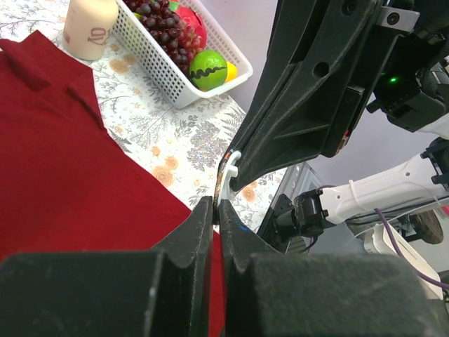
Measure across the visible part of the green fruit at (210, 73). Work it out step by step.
Real size: about 7.8 cm
Endpoints: (198, 53), (218, 86)
Size in the image = sqrt((218 - 198)^2 + (86 - 53)^2) = 39 px
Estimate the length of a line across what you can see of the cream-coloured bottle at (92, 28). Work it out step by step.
Real size: about 7.8 cm
Endpoints: (65, 22), (110, 32)
Size in the image = sqrt((110 - 65)^2 + (32 - 22)^2) = 46 px
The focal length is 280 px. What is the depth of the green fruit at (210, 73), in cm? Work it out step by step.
Distance = focal length * real size / size in the image = 280 * 7.8 / 39 = 56.0 cm
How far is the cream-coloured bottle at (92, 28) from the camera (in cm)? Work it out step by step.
Distance = focal length * real size / size in the image = 280 * 7.8 / 46 = 47.5 cm
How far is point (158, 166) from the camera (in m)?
0.536
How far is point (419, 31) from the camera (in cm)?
19.4
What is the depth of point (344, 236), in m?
0.823
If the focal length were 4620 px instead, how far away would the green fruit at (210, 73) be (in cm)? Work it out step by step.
Distance = focal length * real size / size in the image = 4620 * 7.8 / 39 = 924.0 cm
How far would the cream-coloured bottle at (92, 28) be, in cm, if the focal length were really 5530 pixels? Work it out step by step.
Distance = focal length * real size / size in the image = 5530 * 7.8 / 46 = 937.7 cm
